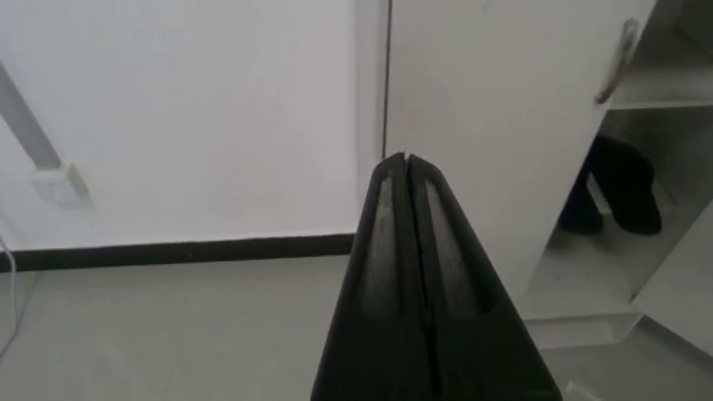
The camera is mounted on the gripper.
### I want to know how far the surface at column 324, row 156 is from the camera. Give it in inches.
Approx. 33.0 inches

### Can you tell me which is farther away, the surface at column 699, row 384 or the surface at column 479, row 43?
The surface at column 699, row 384

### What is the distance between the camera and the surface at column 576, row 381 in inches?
Approx. 34.1 inches

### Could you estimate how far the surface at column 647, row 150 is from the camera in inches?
Approx. 29.9 inches

